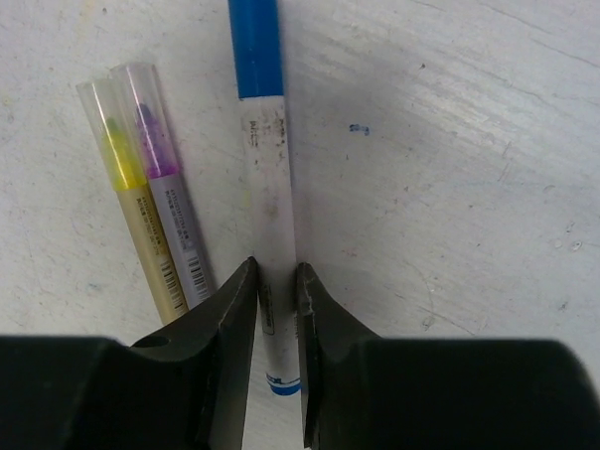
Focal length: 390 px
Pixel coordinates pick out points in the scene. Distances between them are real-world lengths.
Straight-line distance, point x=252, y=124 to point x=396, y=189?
5.4 centimeters.
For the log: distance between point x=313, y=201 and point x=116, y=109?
7.6 centimeters.
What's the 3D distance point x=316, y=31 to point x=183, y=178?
7.0 centimeters.
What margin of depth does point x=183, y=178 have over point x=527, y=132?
2.2 centimeters.
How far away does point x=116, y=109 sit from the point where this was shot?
13.4 centimeters.
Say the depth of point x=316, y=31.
12.5 centimeters.
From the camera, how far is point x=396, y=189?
13.6 centimeters.
